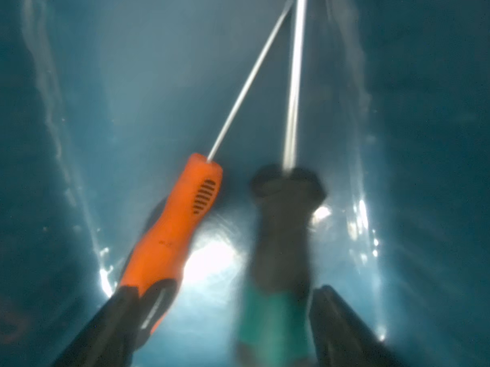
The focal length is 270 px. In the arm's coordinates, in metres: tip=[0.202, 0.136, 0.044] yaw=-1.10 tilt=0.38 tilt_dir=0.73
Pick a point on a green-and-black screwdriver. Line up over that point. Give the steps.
Green-and-black screwdriver: pixel (279, 283)
Where the gripper would land: (232, 254)
Offset right in the picture ≈ 0.018 m
Offset up in the picture ≈ 0.005 m (measured parallel to the ground, though from here the point appears below the landing spot)
Picture right, in the arm's axes = (cos(yaw), sin(yaw)) = (cos(-1.10), sin(-1.10)) = (0.454, -0.891)
Picture up, in the arm's axes = (-sin(yaw), cos(yaw)) = (0.891, 0.454)
Move = offset right × picture right + offset up × picture up = 0.018 × (0.454, -0.891) + 0.005 × (0.891, 0.454) = (0.013, -0.014) m
New position = tip + move = (0.202, 0.136) + (0.013, -0.014) = (0.215, 0.122) m
Length of the move = √(0.013² + (-0.014)²) = 0.019 m
Lined up before the move (within 0.02 m)? 0.019 < 0.02, so yes
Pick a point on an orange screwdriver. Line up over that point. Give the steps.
Orange screwdriver: pixel (174, 229)
Where the gripper would land: (232, 254)
Offset right in the picture ≈ -0.020 m
Offset up in the picture ≈ 0.020 m
Picture right, in the arm's axes = (cos(yaw), sin(yaw)) = (cos(-1.10), sin(-1.10)) = (0.454, -0.891)
Picture up, in the arm's axes = (-sin(yaw), cos(yaw)) = (0.891, 0.454)
Move = offset right × picture right + offset up × picture up = -0.020 × (0.454, -0.891) + 0.020 × (0.891, 0.454) = (0.009, 0.027) m
New position = tip + move = (0.202, 0.136) + (0.009, 0.027) = (0.211, 0.163) m
Length of the move = √(0.009² + 0.027²) = 0.028 m
Lined up before the move (within 0.02 m)? 0.028 ≥ 0.02, so no
